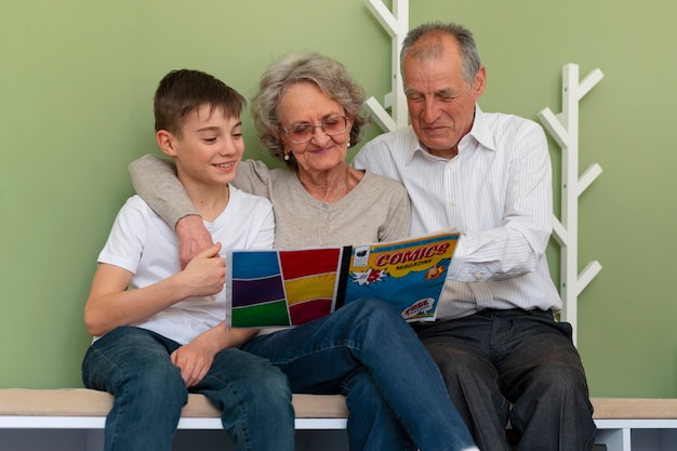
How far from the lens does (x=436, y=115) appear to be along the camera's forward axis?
6.17 feet

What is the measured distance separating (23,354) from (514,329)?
99 cm

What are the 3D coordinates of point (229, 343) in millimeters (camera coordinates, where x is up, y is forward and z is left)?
(-216, 1638, 199)

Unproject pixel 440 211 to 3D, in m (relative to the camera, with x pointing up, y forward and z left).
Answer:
(0.03, 1.96, -0.22)

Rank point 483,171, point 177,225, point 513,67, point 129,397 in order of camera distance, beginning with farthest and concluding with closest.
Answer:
point 513,67
point 483,171
point 177,225
point 129,397

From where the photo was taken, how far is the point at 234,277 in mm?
1450

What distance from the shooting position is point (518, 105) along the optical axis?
2332 mm

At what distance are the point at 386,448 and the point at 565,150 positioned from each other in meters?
1.11

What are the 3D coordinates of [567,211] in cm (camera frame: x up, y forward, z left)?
(4, 229, -58)

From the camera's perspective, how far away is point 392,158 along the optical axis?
204cm

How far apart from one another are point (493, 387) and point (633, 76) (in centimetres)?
117

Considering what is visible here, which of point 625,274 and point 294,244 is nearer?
point 294,244

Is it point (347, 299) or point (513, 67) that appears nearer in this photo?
point (347, 299)

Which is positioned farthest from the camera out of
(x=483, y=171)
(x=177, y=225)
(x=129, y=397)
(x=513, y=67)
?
(x=513, y=67)

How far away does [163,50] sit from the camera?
2.04 m

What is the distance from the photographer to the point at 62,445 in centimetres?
180

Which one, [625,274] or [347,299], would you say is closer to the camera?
[347,299]

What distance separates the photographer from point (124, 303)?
1.56m

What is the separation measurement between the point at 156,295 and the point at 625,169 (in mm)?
1378

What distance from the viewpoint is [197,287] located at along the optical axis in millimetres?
1548

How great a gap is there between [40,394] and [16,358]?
14.0 inches

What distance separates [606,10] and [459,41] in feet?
2.19

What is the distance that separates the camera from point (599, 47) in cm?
237
